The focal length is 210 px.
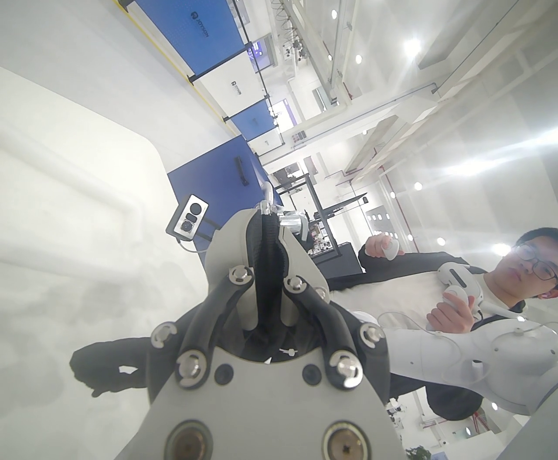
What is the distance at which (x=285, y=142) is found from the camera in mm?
5811

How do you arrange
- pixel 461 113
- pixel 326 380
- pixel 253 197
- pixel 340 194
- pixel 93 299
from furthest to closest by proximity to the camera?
pixel 340 194, pixel 461 113, pixel 253 197, pixel 93 299, pixel 326 380

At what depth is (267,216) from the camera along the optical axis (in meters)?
0.13

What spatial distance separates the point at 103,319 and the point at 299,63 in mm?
7371

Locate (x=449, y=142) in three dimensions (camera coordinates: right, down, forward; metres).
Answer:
(4.107, -2.013, 4.563)

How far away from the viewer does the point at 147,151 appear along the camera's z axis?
0.57m

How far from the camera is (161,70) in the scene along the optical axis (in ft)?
7.75

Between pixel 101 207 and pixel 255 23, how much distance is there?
6.51 metres

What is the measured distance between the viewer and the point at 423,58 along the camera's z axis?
3734 mm

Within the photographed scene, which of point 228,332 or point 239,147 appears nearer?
point 228,332

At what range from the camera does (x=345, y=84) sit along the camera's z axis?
18.590ft

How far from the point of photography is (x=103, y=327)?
29.2 centimetres

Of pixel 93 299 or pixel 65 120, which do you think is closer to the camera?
pixel 93 299

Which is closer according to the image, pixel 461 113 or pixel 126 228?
pixel 126 228

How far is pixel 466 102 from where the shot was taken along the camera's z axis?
3923mm

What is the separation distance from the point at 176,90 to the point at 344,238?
215.89 inches

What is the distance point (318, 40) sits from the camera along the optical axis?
16.258ft

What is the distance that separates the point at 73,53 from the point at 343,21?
505.0 cm

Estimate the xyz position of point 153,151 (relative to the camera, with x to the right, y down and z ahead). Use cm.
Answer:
(-34.3, -22.7, 59.7)

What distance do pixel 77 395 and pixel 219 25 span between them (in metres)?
3.72

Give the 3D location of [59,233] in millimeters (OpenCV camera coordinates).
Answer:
(-297, 6, 275)

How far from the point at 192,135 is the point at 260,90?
2.10 meters

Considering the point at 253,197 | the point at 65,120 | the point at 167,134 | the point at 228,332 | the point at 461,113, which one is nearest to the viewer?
the point at 228,332
